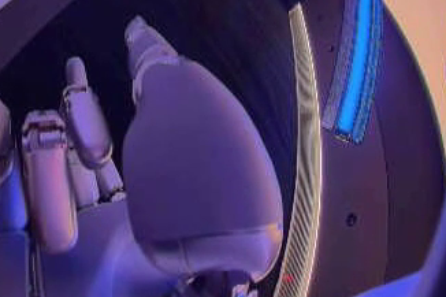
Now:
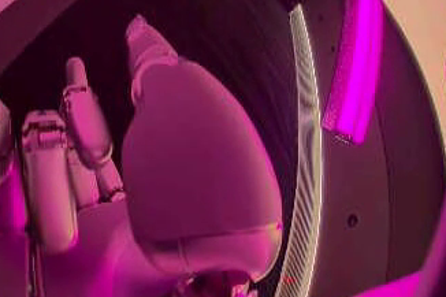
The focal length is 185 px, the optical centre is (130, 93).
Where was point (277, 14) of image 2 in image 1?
[276, 14]
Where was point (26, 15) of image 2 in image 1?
[24, 14]
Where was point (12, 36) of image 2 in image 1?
[10, 35]
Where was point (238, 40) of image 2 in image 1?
[238, 39]
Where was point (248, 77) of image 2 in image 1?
[247, 76]
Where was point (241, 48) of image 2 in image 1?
[240, 47]
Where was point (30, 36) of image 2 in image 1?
[28, 35]
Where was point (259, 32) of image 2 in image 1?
[258, 31]
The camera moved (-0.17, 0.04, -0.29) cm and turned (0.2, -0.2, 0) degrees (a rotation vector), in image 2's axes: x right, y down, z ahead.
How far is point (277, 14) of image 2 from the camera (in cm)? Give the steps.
Match in image 1: (276, 14)
Lens distortion: too large to triangulate
Depth ~ 173.2 cm
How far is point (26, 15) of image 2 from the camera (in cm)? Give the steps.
Match in image 1: (24, 14)
Lens distortion: too large to triangulate
Depth ~ 25.7 cm
